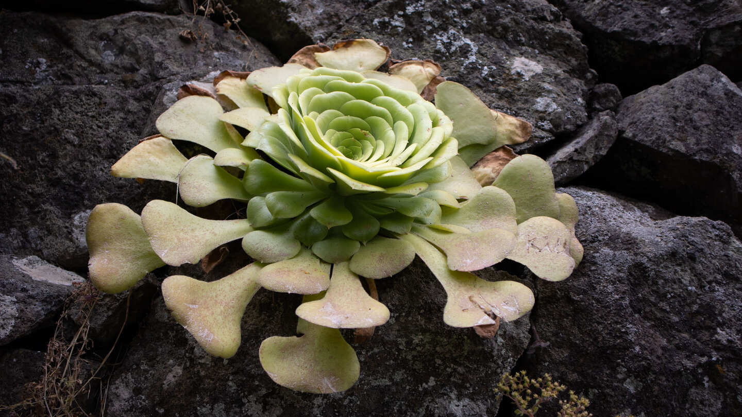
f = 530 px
The range from the camera to the fleshy leaf located at x=473, y=292 is 35.3 centimeters.
The real-world distance between the fleshy leaf located at x=473, y=292 and the dried brown leaf located at x=492, y=164 is approximately 13.7 centimeters.
The range from the camera to the dried brown leaf located at x=492, y=164 is 44.8 centimeters.
Comparing how far the dark volcanic rock located at x=386, y=362 and pixel x=647, y=179 are from the camera, the nearer is the dark volcanic rock located at x=386, y=362.
Measured from the camera, pixel x=17, y=357 is 36.8 centimeters away.
